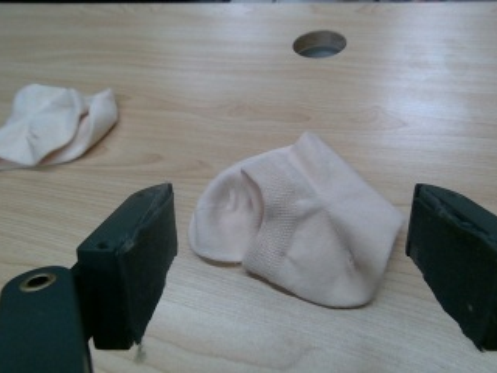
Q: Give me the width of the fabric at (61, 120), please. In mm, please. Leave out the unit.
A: 95
